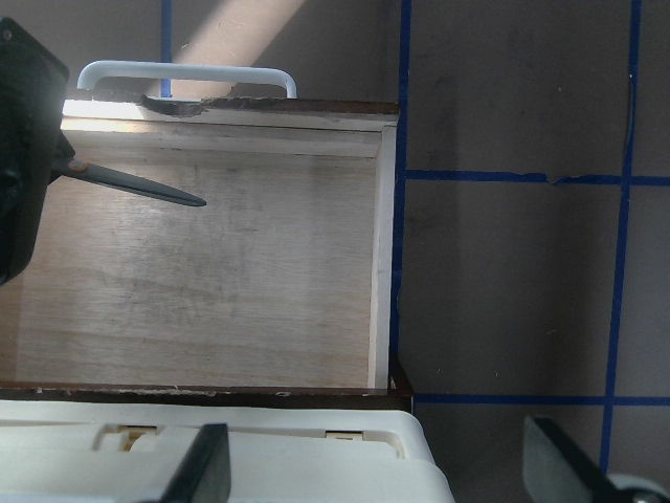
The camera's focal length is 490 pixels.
which way to nudge the arm for the white bar handle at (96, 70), left or right
=> left
how far is the white bar handle in front of gripper along the direction its pointing
In m, please. Leave out the unit.
=> 0.221
